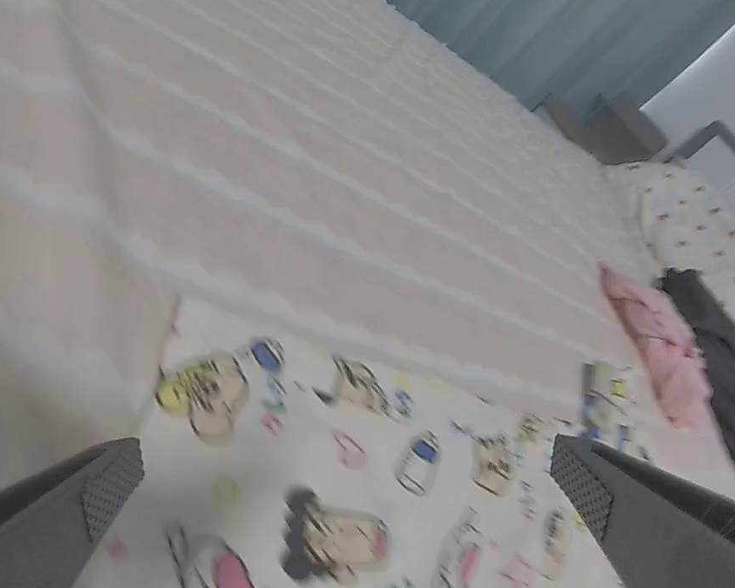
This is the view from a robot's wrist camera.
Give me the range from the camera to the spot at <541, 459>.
Roughly 32.1 centimetres.

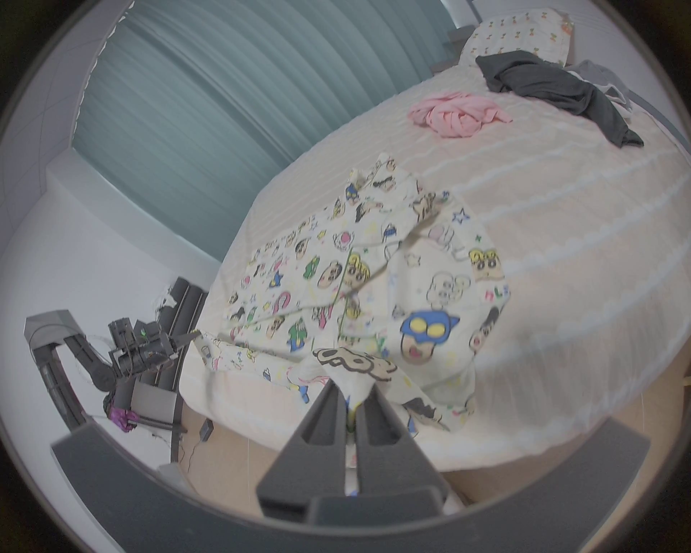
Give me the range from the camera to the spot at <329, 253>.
Roughly 33.1 centimetres.

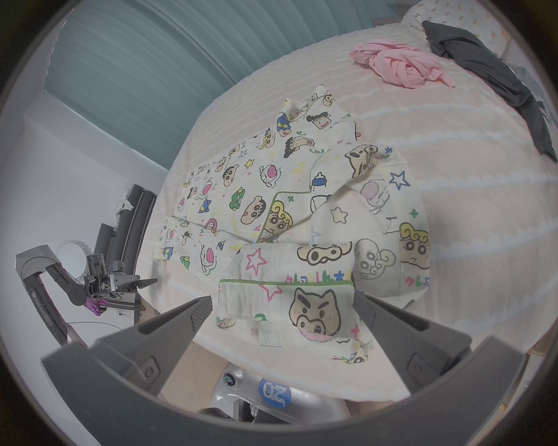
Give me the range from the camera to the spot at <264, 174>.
Roughly 26.6 centimetres.

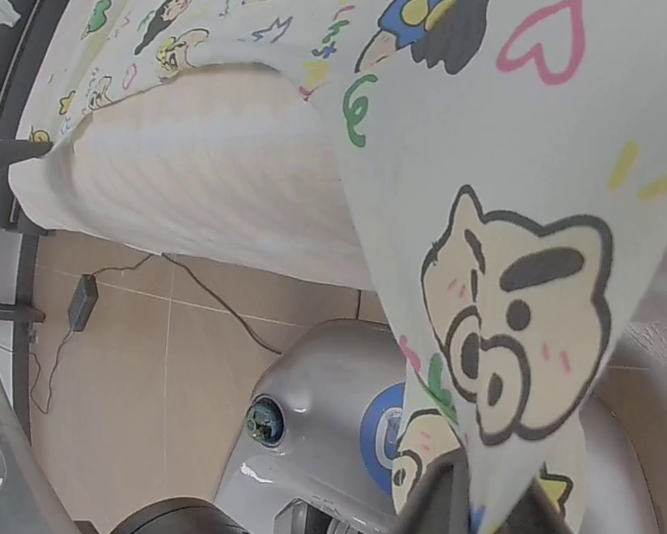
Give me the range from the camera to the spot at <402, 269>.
Roughly 10.2 centimetres.

